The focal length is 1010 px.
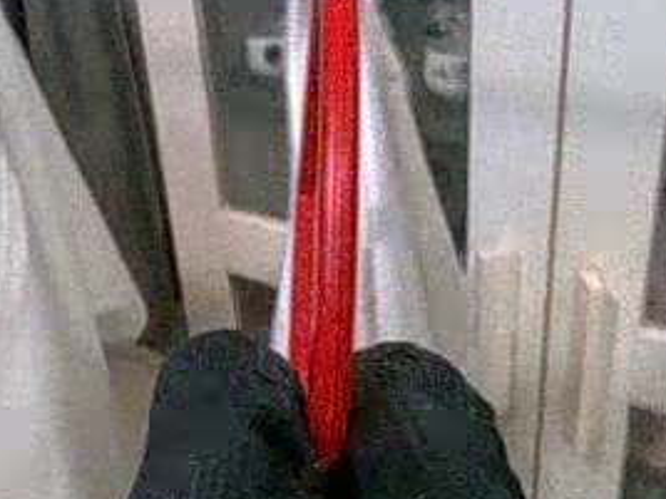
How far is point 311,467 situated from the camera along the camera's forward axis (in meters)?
0.08

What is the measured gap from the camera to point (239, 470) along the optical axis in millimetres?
69

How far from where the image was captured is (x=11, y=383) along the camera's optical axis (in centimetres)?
33.5

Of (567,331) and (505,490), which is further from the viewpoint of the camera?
(567,331)

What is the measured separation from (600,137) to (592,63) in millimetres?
49

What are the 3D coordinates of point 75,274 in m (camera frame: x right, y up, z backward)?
(-0.105, -0.010, -0.400)

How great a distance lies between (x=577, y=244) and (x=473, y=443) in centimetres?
64.3

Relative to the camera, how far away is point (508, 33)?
0.67 m

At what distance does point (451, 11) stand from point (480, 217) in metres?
0.15

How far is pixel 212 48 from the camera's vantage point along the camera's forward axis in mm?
845

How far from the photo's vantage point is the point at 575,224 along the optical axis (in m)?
0.70

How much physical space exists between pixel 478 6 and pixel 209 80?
269 mm

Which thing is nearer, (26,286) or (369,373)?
(369,373)

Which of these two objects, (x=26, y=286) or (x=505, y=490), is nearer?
(x=505, y=490)

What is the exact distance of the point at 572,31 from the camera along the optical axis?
0.65 meters

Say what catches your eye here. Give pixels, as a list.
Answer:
- red hanger [336, 70]

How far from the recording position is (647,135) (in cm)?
65.4

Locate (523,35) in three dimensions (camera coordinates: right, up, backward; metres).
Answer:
(0.118, 0.136, -0.663)
